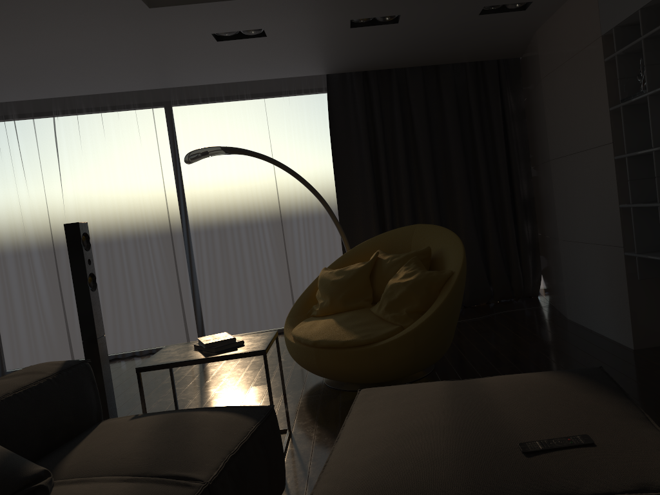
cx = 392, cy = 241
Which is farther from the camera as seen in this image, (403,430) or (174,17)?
(174,17)

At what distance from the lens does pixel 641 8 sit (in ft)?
10.5

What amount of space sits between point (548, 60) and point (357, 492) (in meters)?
4.04

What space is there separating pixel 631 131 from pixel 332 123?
2.94 m

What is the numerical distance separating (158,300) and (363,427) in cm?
437

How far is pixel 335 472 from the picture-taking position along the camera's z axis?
5.47 ft

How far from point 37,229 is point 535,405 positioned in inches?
210

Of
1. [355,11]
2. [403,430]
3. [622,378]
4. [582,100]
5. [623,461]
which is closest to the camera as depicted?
[623,461]

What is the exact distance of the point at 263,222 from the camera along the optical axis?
5.83 metres

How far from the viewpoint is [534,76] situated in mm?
5151

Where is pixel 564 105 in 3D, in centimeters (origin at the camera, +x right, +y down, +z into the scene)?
(135, -107, 445)

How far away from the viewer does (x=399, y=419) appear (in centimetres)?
193

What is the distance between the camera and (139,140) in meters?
5.64

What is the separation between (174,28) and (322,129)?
231 centimetres

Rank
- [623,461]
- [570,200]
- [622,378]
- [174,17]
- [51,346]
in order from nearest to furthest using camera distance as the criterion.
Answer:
[623,461] → [622,378] → [174,17] → [570,200] → [51,346]

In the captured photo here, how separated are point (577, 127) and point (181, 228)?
12.8 feet

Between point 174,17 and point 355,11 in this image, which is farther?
point 355,11

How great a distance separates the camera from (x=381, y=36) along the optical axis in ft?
14.6

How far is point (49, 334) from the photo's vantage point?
551 centimetres

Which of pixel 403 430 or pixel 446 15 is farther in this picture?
pixel 446 15

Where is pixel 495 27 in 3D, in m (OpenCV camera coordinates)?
(0.84, -1.74, 4.59)

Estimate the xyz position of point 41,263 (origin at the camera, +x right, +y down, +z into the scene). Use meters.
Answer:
(-3.42, 0.21, 5.52)

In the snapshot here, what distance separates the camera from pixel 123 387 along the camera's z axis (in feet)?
14.8
